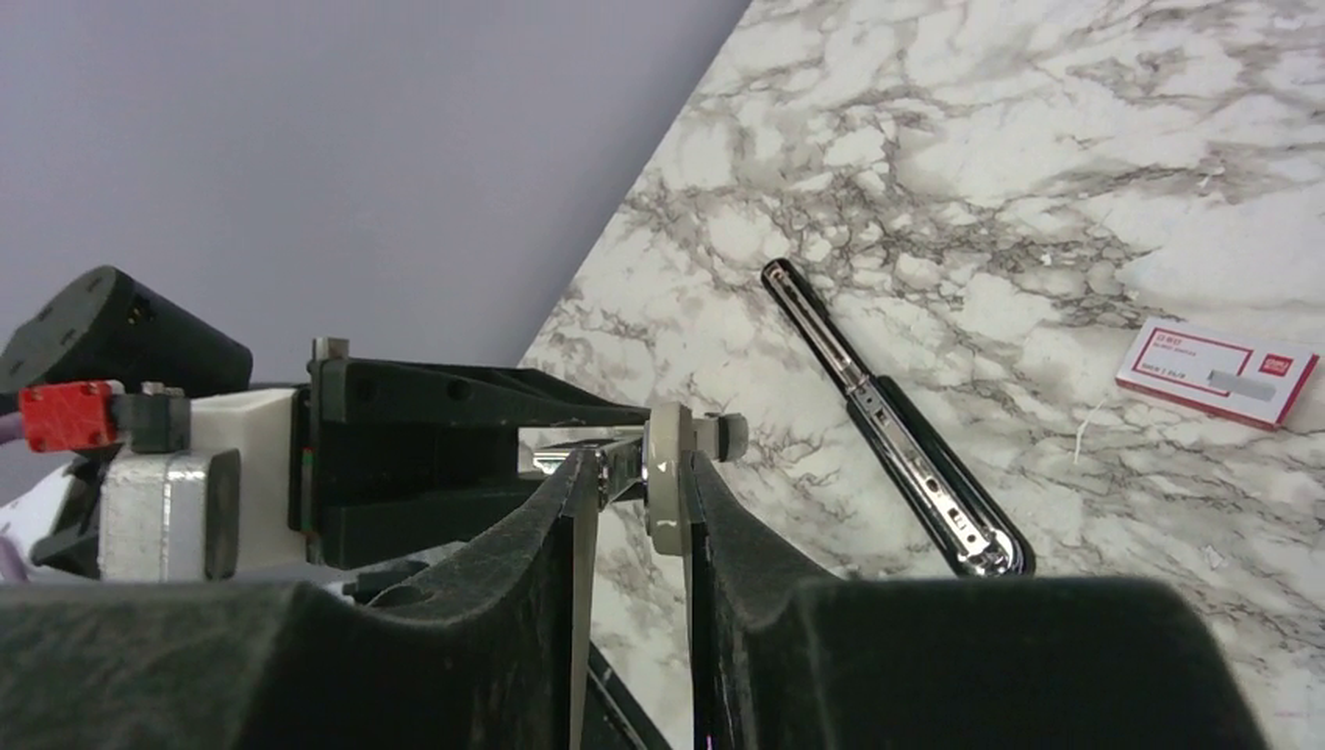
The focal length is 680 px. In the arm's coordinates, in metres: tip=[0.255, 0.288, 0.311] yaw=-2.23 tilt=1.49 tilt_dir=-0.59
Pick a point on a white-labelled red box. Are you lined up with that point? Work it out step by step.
White-labelled red box: at (1235, 375)
Spot straight below the gripper: (1018, 670)
Offset right in the image ≈ 0.137 m
Offset up in the image ≈ 0.115 m
Image right, in the arm's axes = (cos(yaw), sin(yaw)) = (cos(-2.23), sin(-2.23)) = (-0.612, -0.790)
Image up, in the arm's axes = (-sin(yaw), cos(yaw)) = (0.790, -0.612)
Move = offset right × image right + offset up × image up = 0.137 × (-0.612, -0.790) + 0.115 × (0.790, -0.612) = (0.007, -0.179) m
Target = tip + move = (0.255, 0.288) + (0.007, -0.179) = (0.262, 0.109) m
Distance to move = √(0.007² + (-0.179)²) = 0.179 m
Lined up (within 0.02 m)? 0.179 ≥ 0.02, so no
